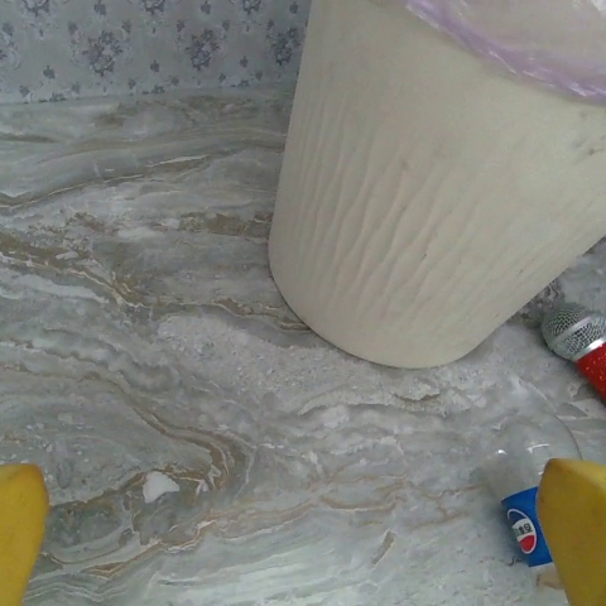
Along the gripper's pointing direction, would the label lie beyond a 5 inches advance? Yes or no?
yes
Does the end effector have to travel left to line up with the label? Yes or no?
no
